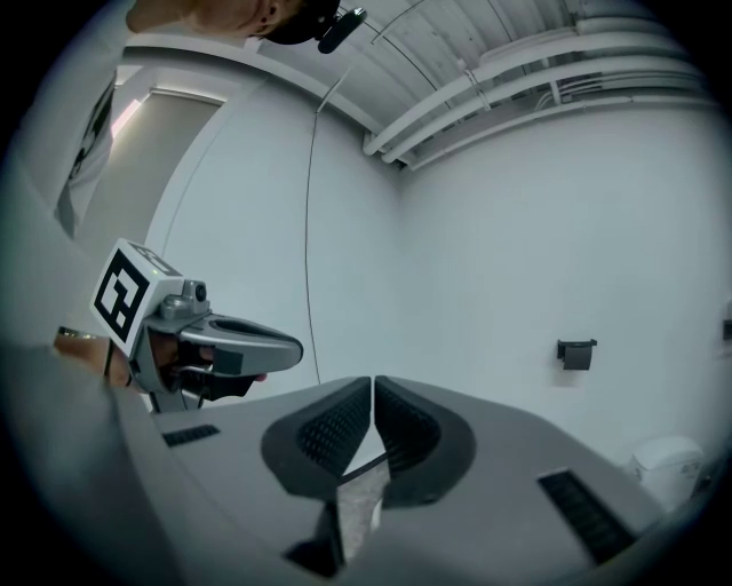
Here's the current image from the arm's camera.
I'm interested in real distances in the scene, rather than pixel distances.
Distance between the spot at (x=384, y=313) and the spot at (x=305, y=258) please 664 mm
Which is nearer in depth, the spot at (x=445, y=166) or the spot at (x=278, y=252)? the spot at (x=278, y=252)
Ranking the spot at (x=305, y=258) and the spot at (x=384, y=313) by distance from the camera, which comes out farther? the spot at (x=384, y=313)
Say the depth of the spot at (x=227, y=222). 612 mm
Is the spot at (x=512, y=262) nearer the camera than the spot at (x=440, y=318), or is it the reverse? the spot at (x=512, y=262)
What distance is there between the spot at (x=440, y=318) and the spot at (x=512, y=262)? 562 mm
